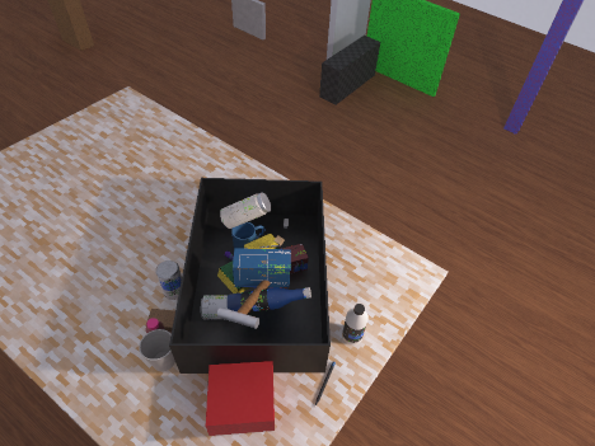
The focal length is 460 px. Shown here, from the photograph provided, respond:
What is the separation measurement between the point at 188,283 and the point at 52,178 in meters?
0.787

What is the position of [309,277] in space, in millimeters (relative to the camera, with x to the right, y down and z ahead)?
(40, 178, 1497)

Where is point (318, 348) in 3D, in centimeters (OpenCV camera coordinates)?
(5.4, 32.3, 117.4)

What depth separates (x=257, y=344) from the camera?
1157 mm

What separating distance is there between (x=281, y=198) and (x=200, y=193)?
0.277 m

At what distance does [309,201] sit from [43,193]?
946mm

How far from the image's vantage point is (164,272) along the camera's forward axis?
1.351 m

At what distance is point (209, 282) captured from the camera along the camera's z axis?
58.01 inches

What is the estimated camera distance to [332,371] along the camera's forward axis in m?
1.291

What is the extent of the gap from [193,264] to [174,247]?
0.181 metres

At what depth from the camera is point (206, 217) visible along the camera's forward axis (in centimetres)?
163.2

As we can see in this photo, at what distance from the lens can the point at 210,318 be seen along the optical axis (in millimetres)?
1352

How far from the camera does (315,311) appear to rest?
1414mm

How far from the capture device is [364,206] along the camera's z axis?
2.854m

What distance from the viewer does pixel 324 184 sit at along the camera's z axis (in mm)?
2967

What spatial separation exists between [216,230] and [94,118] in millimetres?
822

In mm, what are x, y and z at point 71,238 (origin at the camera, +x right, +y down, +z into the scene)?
(-745, 52, 1577)

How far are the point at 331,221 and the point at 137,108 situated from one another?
3.349 feet
